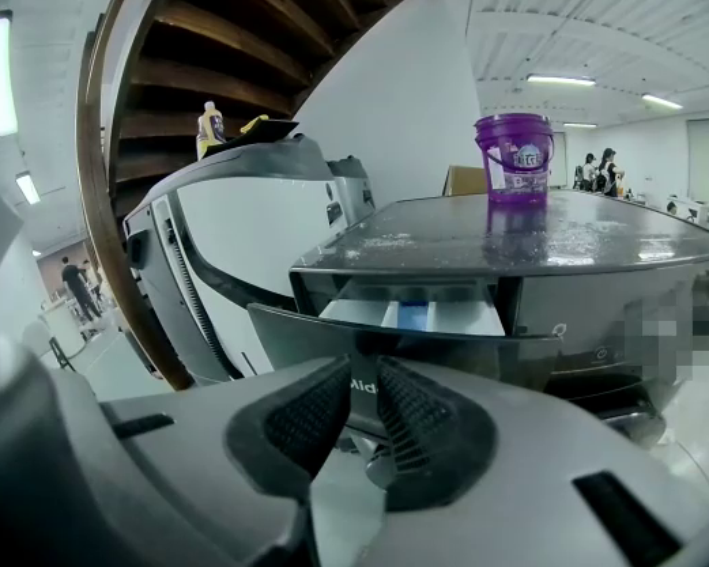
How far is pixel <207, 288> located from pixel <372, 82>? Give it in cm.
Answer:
169.9 centimeters
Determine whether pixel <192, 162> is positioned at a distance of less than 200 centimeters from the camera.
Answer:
yes
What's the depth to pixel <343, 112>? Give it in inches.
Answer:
49.4 inches
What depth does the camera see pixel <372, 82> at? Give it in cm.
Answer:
109.6 centimeters
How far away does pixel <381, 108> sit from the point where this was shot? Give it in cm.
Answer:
117.5 centimeters
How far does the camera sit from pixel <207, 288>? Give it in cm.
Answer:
43.8 centimeters
